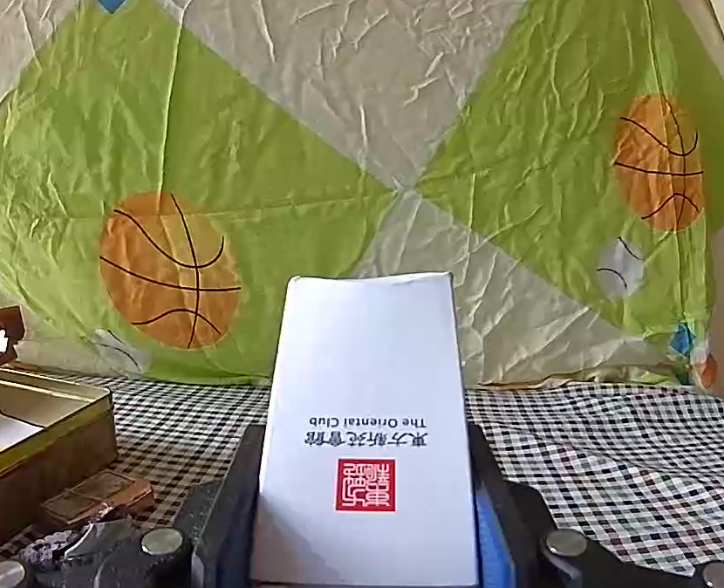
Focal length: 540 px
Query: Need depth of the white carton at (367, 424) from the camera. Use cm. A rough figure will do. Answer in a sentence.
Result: The picture puts the white carton at (367, 424) at a depth of 10 cm.
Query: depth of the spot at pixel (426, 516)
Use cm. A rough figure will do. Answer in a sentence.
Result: The distance from the camera to the spot at pixel (426, 516) is 9 cm.
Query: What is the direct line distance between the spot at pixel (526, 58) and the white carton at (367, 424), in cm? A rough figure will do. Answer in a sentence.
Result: The actual distance between the spot at pixel (526, 58) and the white carton at (367, 424) is close to 54 cm.
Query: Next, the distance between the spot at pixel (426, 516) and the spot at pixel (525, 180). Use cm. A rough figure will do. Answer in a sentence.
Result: The distance of the spot at pixel (426, 516) from the spot at pixel (525, 180) is about 50 cm.
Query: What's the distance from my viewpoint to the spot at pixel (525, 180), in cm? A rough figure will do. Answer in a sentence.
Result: The spot at pixel (525, 180) appears at a camera distance of 54 cm.
